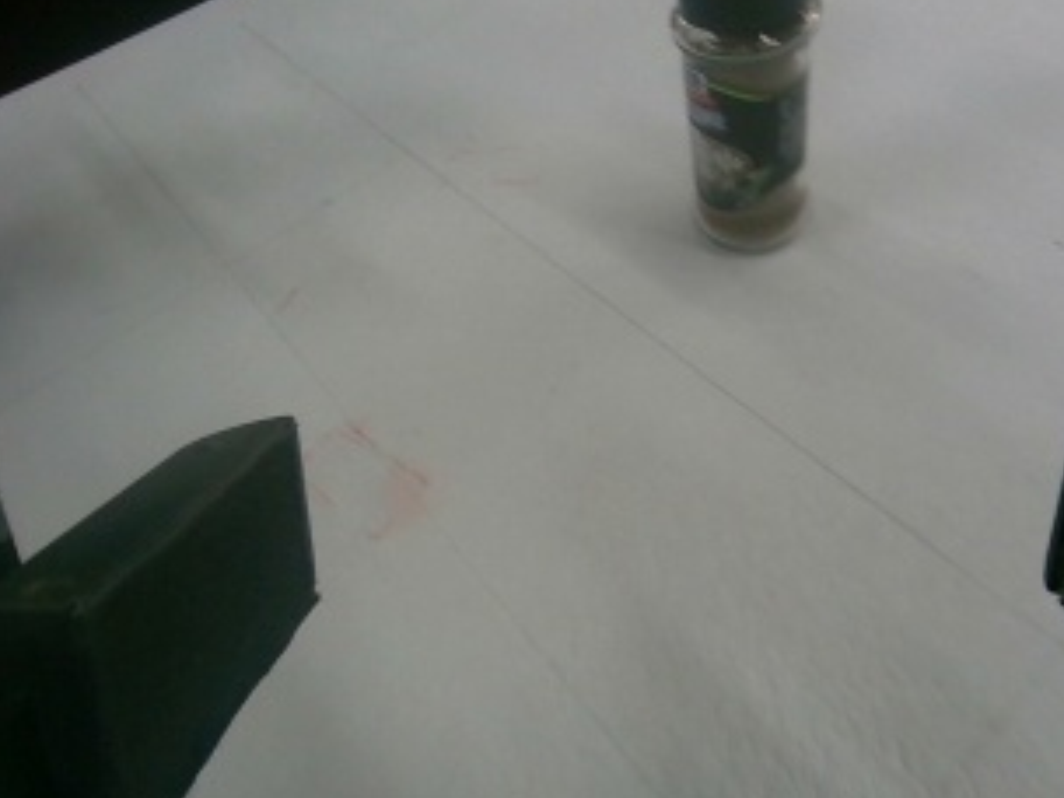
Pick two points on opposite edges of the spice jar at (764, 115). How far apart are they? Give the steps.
Real size ≈ 3.5 cm
Edges: (691, 115), (806, 115)
Size in the image = 806 - 691 = 115 px
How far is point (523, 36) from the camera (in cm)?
37.7
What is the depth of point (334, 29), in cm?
41.2
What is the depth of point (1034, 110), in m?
0.28
